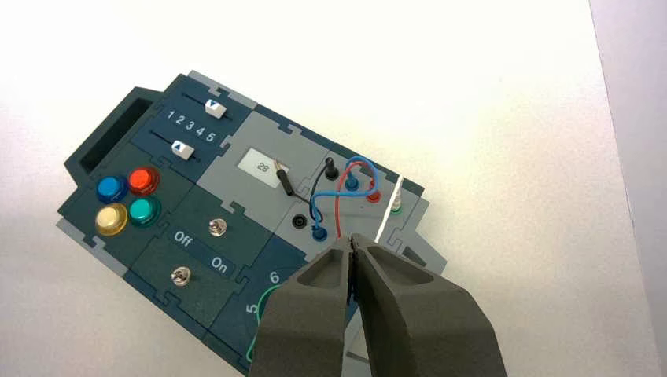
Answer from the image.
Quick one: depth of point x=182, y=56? 508 mm
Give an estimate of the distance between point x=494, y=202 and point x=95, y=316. 486 mm
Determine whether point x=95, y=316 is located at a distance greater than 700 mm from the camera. Nope
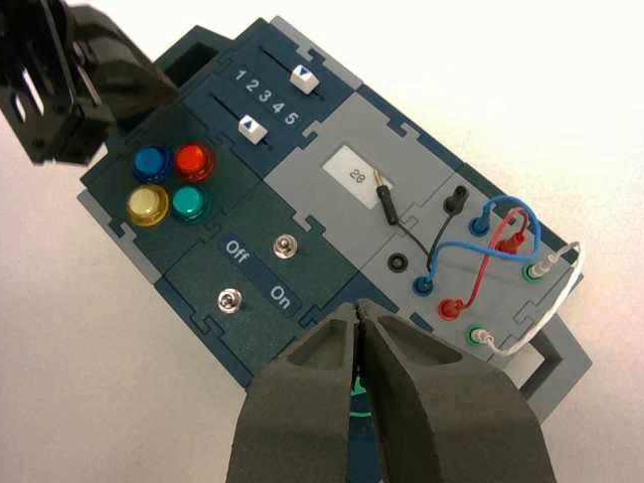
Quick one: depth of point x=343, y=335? 105 mm
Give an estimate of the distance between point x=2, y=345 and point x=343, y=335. 437 mm
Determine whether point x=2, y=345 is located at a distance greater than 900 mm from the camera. Nope
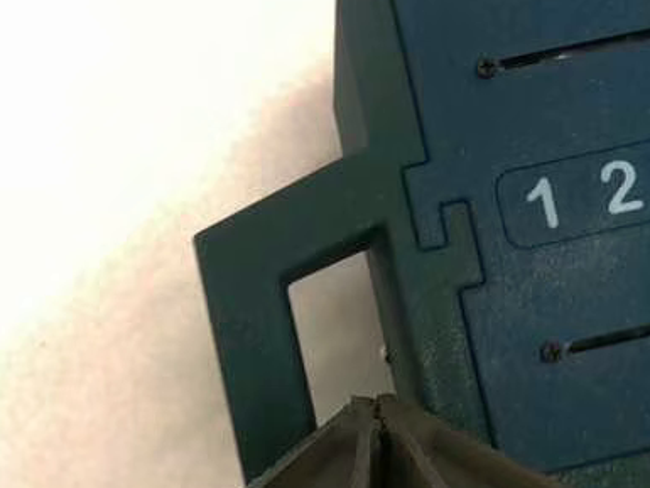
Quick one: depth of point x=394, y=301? 146 mm
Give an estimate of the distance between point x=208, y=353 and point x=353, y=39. 111 mm
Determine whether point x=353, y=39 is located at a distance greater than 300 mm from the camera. Nope
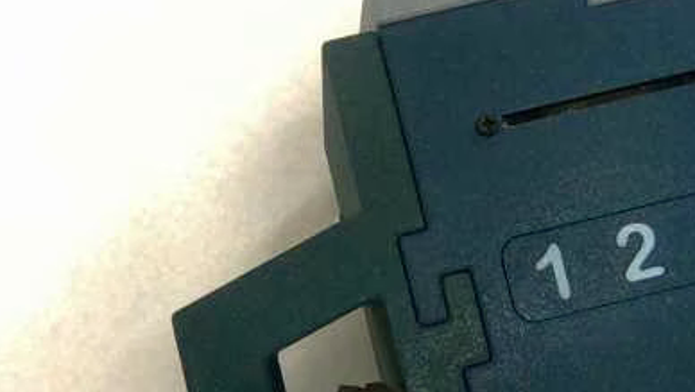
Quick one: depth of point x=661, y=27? 145 mm
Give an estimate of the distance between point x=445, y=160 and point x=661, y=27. 46 mm
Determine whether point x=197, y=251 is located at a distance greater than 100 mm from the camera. Yep
